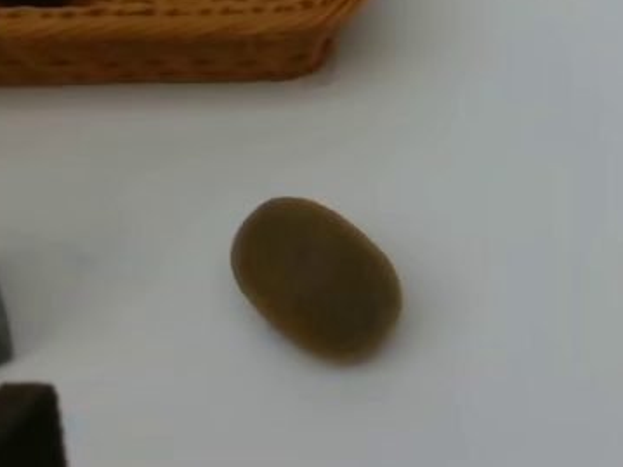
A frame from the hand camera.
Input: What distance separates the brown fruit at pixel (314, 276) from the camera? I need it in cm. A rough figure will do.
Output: approx. 43 centimeters
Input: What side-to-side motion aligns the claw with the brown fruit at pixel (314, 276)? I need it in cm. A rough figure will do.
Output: left 3 centimeters
